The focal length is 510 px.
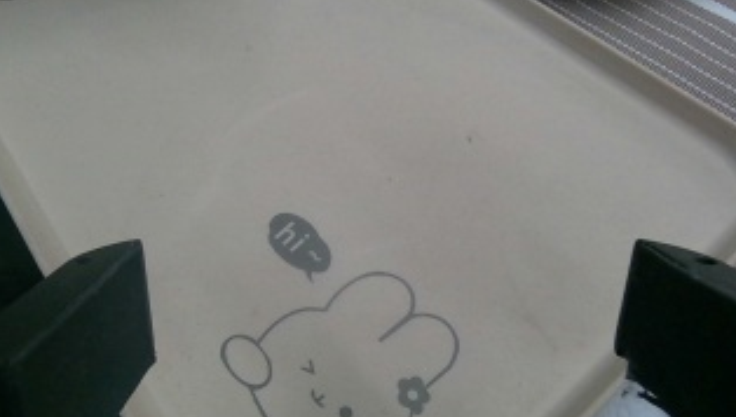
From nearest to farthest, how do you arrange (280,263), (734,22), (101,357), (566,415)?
1. (101,357)
2. (566,415)
3. (280,263)
4. (734,22)

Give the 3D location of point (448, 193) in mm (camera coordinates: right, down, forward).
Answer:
(34, -6, 221)

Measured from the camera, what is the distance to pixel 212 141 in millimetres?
232

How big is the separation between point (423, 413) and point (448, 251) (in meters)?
0.064

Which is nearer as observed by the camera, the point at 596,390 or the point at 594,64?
the point at 596,390

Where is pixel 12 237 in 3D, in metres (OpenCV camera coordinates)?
(-0.164, 0.013, 0.224)

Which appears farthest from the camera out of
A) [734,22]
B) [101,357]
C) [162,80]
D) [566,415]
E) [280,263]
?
[734,22]

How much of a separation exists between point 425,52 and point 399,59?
0.048 feet

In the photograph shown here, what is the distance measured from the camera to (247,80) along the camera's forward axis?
0.255 meters

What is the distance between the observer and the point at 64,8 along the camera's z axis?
282mm

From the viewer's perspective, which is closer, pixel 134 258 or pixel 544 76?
pixel 134 258

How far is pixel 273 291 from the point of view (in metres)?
0.192

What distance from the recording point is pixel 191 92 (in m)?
0.248

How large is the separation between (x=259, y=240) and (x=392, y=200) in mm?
58

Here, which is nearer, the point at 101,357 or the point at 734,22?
the point at 101,357

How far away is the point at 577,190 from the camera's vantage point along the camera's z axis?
8.83 inches

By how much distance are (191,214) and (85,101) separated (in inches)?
3.55

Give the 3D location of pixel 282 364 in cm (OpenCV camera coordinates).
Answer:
(-3.0, 5.5, 17.6)

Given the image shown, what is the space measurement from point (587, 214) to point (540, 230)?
2.3cm

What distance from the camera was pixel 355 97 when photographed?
0.824 feet

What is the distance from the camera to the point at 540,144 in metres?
0.239

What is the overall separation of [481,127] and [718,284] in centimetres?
17.0

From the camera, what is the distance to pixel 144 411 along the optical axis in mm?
162
